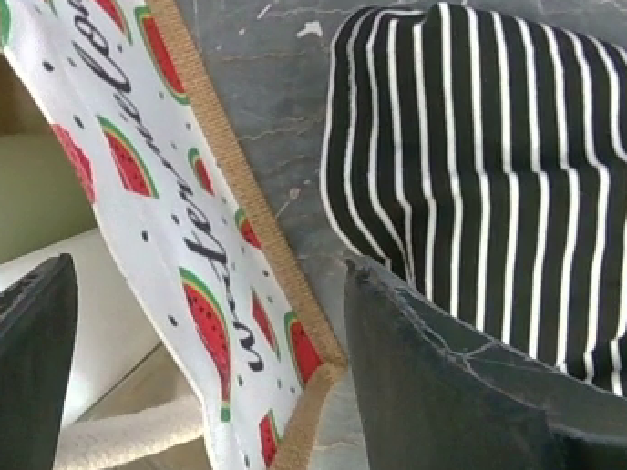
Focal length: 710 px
1. How far from the spot at pixel (61, 113) is the spot at pixel (465, 263)?
(a) 161 millimeters
(b) 352 millimeters
(a) 161 millimeters
2. Estimate the camera's range to the spot at pixel (520, 334).
(a) 461 millimeters
(b) 277 millimeters
(b) 277 millimeters
3. How far off is the spot at pixel (61, 113) from whoever took this picture?
(a) 174 millimeters
(b) 103 millimeters
(c) 61 millimeters
(d) 294 millimeters
(a) 174 millimeters
4. Which one is more in the foreground, the spot at pixel (511, 243) or the spot at pixel (46, 421)?
(a) the spot at pixel (511, 243)
(b) the spot at pixel (46, 421)
(b) the spot at pixel (46, 421)
5. Report the depth value at the spot at pixel (503, 208).
(a) 261 millimeters
(b) 1151 millimeters
(c) 428 millimeters
(d) 701 millimeters
(a) 261 millimeters
